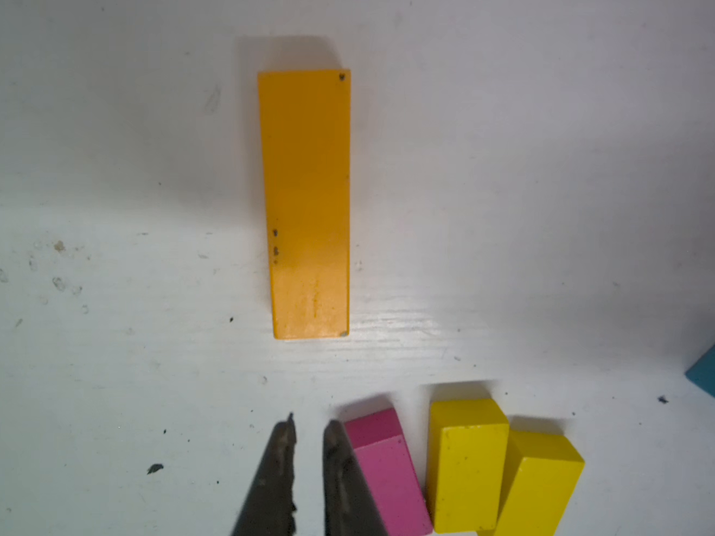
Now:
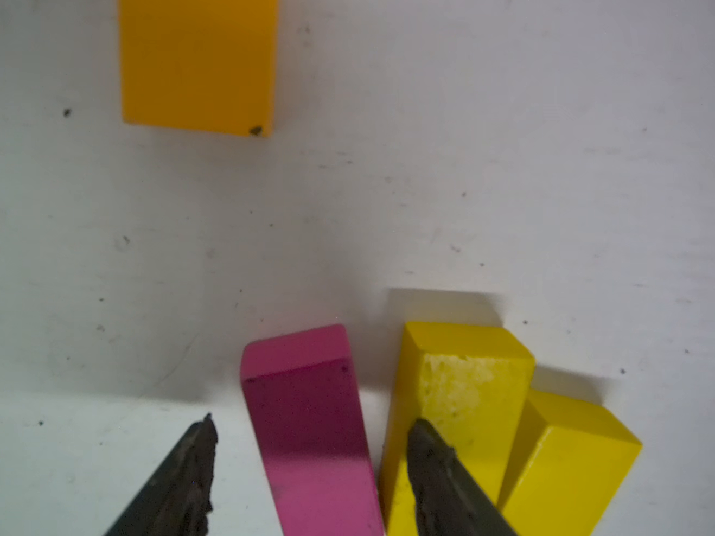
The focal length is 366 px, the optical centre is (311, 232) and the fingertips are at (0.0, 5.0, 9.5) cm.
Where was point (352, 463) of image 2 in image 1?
[409, 491]
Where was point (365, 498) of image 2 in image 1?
[419, 509]
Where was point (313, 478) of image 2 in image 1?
[387, 501]
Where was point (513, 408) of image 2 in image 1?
[499, 451]
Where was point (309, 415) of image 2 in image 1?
[382, 468]
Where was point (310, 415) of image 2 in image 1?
[382, 468]
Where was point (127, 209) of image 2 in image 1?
[266, 363]
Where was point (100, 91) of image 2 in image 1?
[249, 308]
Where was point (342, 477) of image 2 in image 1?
[404, 499]
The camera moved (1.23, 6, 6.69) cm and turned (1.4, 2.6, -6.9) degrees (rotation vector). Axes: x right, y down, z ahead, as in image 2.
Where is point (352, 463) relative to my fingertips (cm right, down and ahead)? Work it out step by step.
Same point in image 1: (409, 491)
Lens distortion: small, but non-square pixels can throw off triangulation
Depth ≈ 10.1 cm
Right of the camera ≈ 1.1 cm
Down from the camera ≈ 6.0 cm
From the fingertips = (right, down, depth) − fingertips = (1.1, 6.0, 10.1) − (0.0, 5.0, 9.5) = (1.1, 1.0, 0.6) cm
Between the fingers? maybe
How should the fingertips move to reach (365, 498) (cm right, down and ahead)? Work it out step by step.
Same point in image 1: (419, 509)
Lens distortion: small, but non-square pixels can throw off triangulation
Depth ≈ 10.5 cm
Right of the camera ≈ 1.5 cm
Down from the camera ≈ 7.1 cm
From the fingertips = (right, down, depth) − fingertips = (1.5, 7.1, 10.5) − (0.0, 5.0, 9.5) = (1.5, 2.1, 1.0) cm
Between the fingers? no
